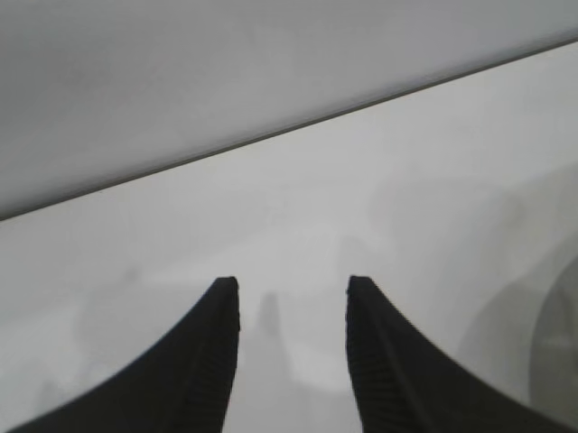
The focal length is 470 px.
Q: how far apart the spot at (555,269) and the spot at (404,90)
[A] 27.3 inches [B] 2.9 inches [C] 12.9 inches [D] 6.1 inches
A: D
Q: Give the depth of the spot at (395,267) relative to the camera.
[A] 11.2 inches [B] 2.5 inches [C] 5.3 inches [D] 1.2 inches
A: A
Q: Tell me the distance from the viewpoint to the spot at (370,258).
[A] 11.2 inches [B] 6.2 inches
A: A
